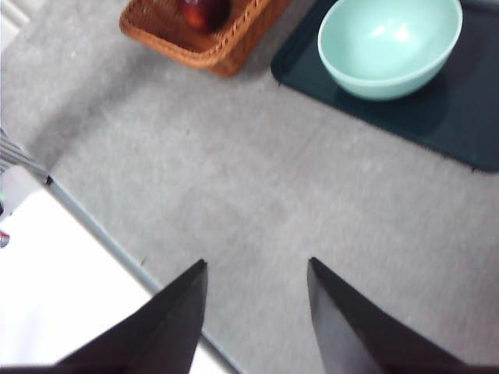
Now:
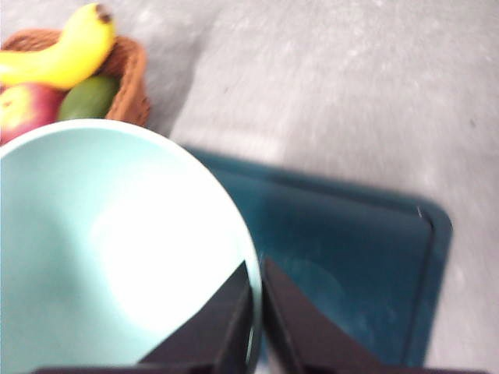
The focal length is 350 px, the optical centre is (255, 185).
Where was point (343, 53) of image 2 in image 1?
out of view
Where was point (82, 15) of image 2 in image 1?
out of view
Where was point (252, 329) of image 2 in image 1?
on the gripper
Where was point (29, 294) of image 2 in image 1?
out of view
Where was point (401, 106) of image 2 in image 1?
out of view
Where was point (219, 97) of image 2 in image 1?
out of view
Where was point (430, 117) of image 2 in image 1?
out of view
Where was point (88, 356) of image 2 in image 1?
out of view
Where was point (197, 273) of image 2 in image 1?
out of view
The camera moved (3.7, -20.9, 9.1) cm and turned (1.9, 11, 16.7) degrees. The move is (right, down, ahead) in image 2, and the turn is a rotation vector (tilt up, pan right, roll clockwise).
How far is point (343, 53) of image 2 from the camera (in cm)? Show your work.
Match in image 1: out of view, so can't triangulate
Depth ≈ 33.7 cm
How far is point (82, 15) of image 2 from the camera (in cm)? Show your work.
Match in image 1: out of view, so can't triangulate
Depth ≈ 28.8 cm
